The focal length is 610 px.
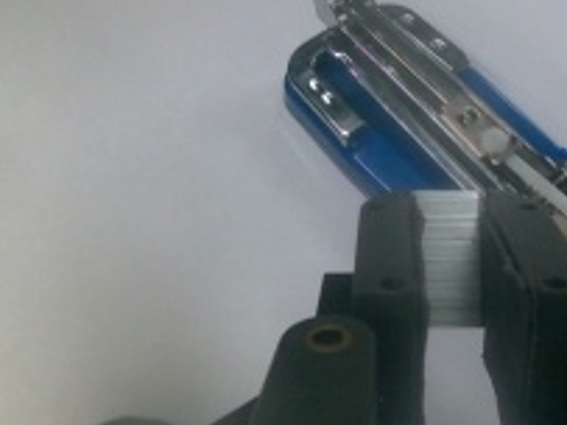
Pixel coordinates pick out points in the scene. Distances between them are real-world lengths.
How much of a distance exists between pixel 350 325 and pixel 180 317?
0.420ft

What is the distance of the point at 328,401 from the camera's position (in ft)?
0.20

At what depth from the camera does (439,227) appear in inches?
3.82

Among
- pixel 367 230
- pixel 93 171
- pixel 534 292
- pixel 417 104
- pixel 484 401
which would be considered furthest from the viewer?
pixel 93 171

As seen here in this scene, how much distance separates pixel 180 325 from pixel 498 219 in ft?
0.41

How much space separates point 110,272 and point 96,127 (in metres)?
0.07

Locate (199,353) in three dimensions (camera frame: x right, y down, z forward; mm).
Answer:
(-23, 41, 184)

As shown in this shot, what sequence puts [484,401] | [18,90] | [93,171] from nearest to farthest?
[484,401] < [93,171] < [18,90]

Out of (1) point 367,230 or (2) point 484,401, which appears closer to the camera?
(1) point 367,230

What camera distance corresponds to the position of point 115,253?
21.2 cm

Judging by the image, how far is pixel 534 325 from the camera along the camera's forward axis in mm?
70

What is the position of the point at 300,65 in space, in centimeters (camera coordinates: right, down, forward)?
(0.7, -5.1, 21.4)

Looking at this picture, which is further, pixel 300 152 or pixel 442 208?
pixel 300 152

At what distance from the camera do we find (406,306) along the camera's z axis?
74 mm

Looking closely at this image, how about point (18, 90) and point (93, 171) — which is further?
point (18, 90)

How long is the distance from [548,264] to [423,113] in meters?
0.10

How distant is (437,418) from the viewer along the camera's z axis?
15.6 cm

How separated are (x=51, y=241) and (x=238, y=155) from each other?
69mm

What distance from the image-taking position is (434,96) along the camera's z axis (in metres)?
0.17

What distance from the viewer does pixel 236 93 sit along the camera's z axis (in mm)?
238

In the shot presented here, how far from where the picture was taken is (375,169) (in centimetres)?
19.0

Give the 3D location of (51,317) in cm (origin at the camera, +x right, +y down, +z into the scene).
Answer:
(-7.0, 3.3, 20.5)
